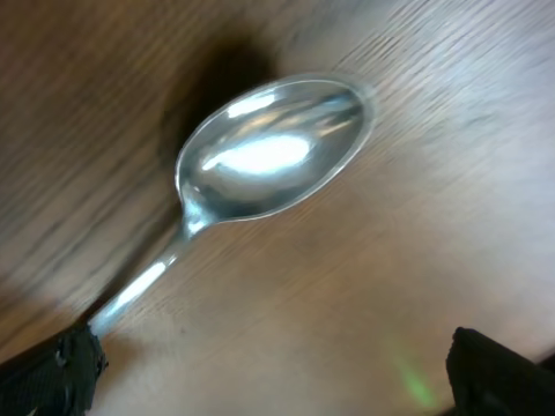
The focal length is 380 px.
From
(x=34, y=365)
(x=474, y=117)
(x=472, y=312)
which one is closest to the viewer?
(x=34, y=365)

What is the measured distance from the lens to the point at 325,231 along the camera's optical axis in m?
0.15

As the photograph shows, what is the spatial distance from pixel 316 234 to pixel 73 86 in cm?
9.5

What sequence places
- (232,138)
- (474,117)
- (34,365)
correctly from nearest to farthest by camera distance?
(34,365)
(232,138)
(474,117)

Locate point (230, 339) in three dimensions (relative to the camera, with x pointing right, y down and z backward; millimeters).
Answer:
(-22, 61, -173)

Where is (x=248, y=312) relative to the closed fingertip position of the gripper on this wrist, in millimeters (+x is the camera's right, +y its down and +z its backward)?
(-11, 12, -70)

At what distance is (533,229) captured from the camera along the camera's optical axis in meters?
0.18

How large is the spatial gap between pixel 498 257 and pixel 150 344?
168 mm

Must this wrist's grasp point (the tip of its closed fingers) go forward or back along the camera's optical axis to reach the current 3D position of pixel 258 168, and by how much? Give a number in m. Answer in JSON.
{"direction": "forward", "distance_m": 0.024}

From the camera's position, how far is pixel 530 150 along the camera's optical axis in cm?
14.8

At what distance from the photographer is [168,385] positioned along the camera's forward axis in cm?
18.3

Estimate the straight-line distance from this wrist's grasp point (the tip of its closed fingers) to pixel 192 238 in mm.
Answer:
54

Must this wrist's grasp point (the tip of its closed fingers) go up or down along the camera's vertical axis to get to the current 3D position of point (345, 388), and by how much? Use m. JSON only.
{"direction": "down", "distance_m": 0.073}

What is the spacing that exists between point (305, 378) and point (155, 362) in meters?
0.08

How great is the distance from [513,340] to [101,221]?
247mm

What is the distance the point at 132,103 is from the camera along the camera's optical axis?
0.341 ft

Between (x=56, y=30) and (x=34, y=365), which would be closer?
(x=34, y=365)

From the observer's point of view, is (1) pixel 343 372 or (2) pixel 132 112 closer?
(2) pixel 132 112

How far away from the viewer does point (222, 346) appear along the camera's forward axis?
0.17m

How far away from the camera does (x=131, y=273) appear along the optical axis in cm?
13.8

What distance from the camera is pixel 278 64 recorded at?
4.21 inches

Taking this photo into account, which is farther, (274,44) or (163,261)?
(163,261)

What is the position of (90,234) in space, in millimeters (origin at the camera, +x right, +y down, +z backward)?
(-63, 9, -125)

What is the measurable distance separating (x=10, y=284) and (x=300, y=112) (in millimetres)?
115

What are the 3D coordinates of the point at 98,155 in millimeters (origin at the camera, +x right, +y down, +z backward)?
(-53, -16, -110)

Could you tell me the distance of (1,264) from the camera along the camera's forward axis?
12.3 centimetres
